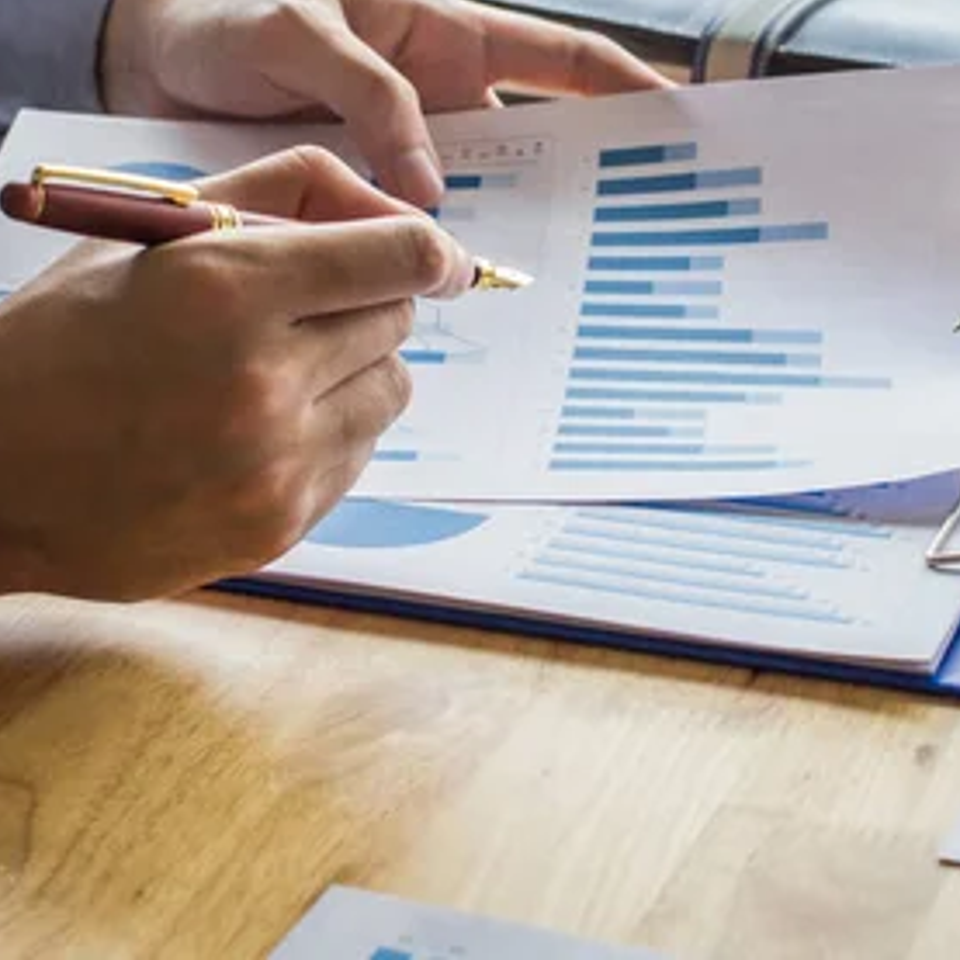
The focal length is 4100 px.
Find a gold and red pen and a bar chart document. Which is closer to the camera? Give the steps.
Gold and red pen: pixel (154, 209), depth ≈ 99.3 cm
Bar chart document: pixel (649, 289), depth ≈ 112.9 cm
Depths: 99.3 < 112.9
Answer: gold and red pen
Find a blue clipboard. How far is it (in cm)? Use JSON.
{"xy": [937, 681], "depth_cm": 97.7}
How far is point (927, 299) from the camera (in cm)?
110.8
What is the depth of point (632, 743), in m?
0.962
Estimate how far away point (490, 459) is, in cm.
107.9
